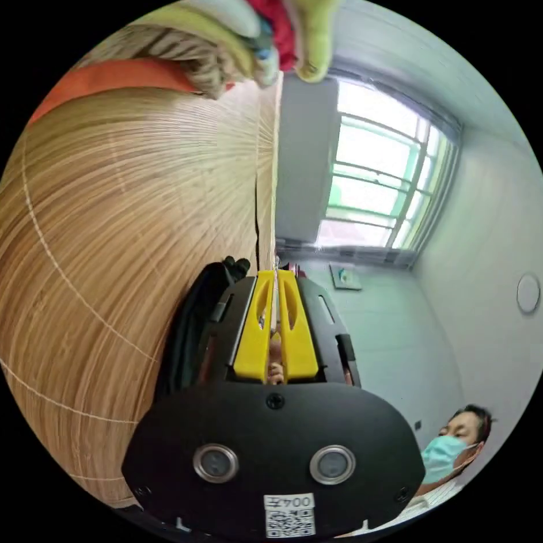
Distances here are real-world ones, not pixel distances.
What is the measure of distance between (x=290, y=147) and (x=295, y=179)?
0.632 meters

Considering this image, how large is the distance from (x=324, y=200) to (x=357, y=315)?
2.470 meters

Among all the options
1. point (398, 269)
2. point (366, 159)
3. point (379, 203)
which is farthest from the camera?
point (398, 269)

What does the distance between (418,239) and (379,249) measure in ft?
4.833

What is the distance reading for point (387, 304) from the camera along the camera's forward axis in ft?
10.334

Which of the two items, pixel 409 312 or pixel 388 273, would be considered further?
pixel 388 273

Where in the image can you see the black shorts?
(189, 333)

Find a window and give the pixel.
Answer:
(376, 183)

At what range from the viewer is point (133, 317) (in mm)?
156

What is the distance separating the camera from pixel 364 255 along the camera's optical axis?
395.9 cm

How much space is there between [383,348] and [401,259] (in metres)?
3.015

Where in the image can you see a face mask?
[445,448]

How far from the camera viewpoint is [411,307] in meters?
3.072

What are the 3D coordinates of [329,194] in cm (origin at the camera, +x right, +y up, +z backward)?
(120.5, 161.1, -304.5)

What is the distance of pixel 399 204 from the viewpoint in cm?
310.2

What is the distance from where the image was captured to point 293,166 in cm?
266.9

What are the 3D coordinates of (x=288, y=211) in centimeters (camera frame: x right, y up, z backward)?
(35.2, 128.3, -330.6)

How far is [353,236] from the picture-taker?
3842 mm

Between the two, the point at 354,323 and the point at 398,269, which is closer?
the point at 354,323

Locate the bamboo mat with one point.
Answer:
[111, 224]

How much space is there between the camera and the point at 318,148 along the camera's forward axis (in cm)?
239.0
